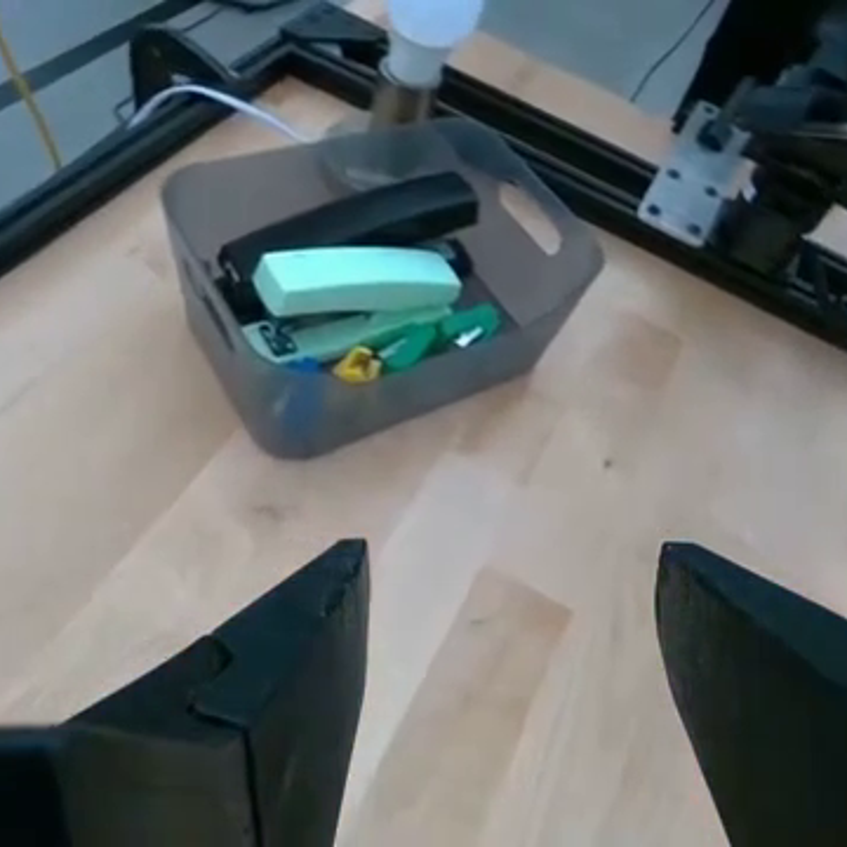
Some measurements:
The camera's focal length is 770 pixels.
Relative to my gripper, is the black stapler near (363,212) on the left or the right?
Left.
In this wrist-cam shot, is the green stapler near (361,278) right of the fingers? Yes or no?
No.
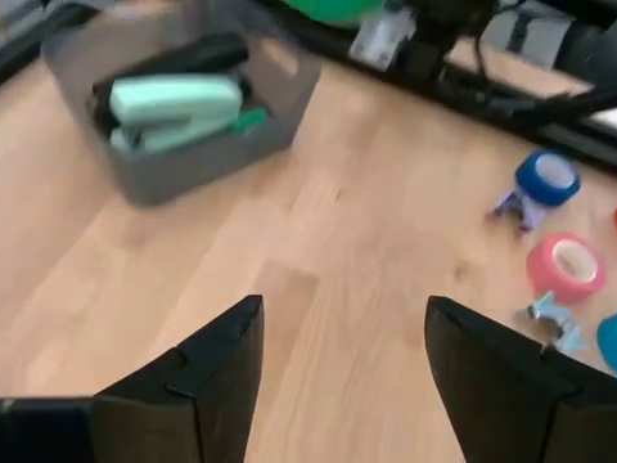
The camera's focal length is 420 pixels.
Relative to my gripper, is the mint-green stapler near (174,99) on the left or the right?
Left.
